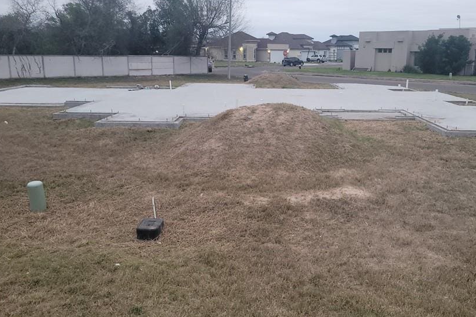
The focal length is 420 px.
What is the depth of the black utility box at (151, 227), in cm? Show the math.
Endpoints: (136, 229), (162, 229)
Real size ~ 32.4 cm
Apparent size = 162 - 136 = 26 px
Distance from the camera = focal length * real size / apparent size = 420 * 32.4 / 26 = 523.4 cm
